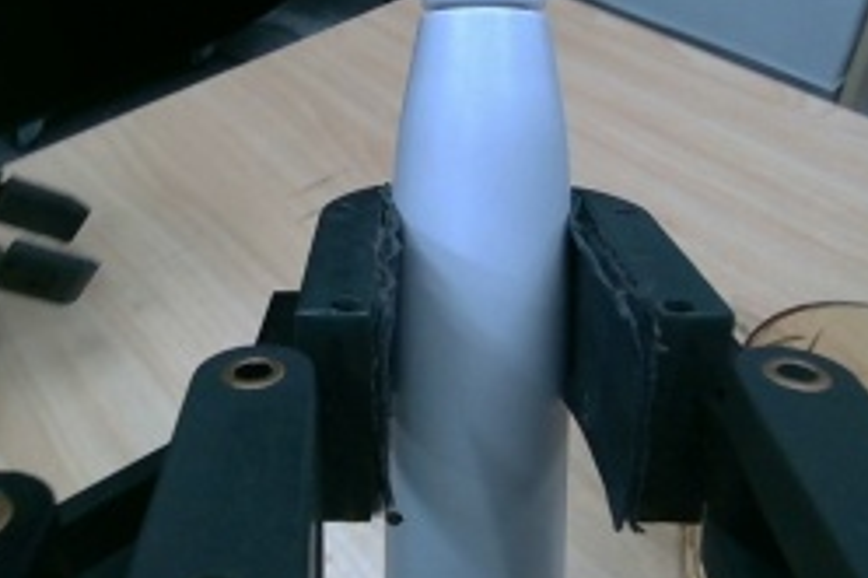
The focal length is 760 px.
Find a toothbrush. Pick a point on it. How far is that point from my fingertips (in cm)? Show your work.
Where the fingertips would meet: pixel (471, 261), depth: about 11.2 cm
Toothbrush: pixel (477, 134), depth: about 9.4 cm
Forward = object depth - fingertip depth = 9.4 - 11.2 = -1.8 cm
Right of the fingertips: about -0.1 cm
Down from the fingertips: about -1.7 cm
Distance = sqrt(forward^2 + right^2 + down^2) = sqrt((-1.8)^2 + (-0.1)^2 + (-1.7)^2) = 2.5 cm
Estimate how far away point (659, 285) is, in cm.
7.8
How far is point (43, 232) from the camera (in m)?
0.366
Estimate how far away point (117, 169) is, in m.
0.451
